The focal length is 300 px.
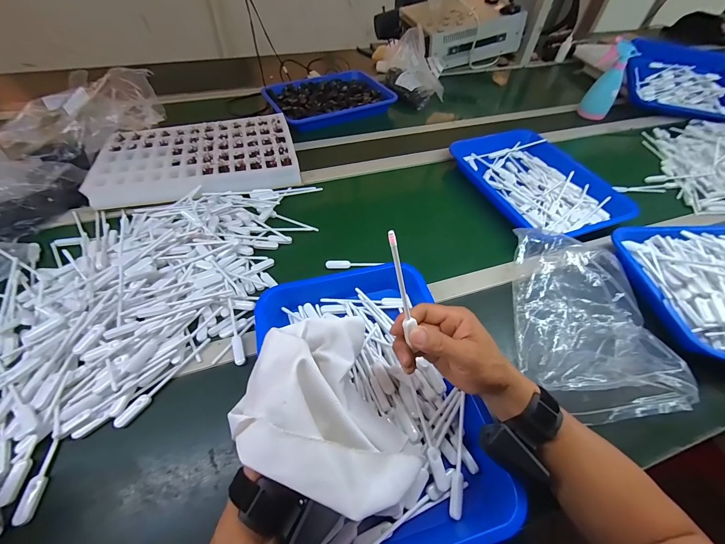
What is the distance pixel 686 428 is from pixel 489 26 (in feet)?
4.342

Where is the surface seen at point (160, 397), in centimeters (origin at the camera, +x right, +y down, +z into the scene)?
(-27.6, 17.2, 41.6)

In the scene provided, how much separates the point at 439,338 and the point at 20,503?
488mm

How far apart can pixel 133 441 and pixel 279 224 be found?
41.0cm

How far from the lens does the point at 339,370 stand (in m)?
0.320

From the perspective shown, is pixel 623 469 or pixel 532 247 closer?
pixel 623 469

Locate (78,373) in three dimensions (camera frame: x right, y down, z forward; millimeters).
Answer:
(-385, 138, 413)

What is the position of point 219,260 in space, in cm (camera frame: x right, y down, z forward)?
(-24.8, -2.0, 52.8)

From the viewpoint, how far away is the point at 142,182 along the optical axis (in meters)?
0.633

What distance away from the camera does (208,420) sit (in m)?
0.404

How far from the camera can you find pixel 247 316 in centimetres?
49.4

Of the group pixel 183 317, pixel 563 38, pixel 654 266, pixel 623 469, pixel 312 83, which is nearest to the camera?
pixel 623 469

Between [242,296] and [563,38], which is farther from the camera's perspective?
[563,38]

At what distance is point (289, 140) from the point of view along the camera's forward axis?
0.747 metres

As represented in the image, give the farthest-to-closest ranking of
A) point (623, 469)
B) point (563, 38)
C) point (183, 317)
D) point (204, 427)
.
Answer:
point (563, 38) > point (183, 317) > point (204, 427) > point (623, 469)

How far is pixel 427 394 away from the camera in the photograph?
40.1 cm

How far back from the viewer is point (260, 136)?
2.441 feet

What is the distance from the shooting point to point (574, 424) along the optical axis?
0.332 metres

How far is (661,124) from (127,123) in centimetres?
149.1

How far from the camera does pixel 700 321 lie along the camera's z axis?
1.514ft

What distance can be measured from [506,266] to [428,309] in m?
0.321

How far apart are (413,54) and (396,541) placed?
4.075 feet

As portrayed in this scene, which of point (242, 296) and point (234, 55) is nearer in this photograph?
point (242, 296)
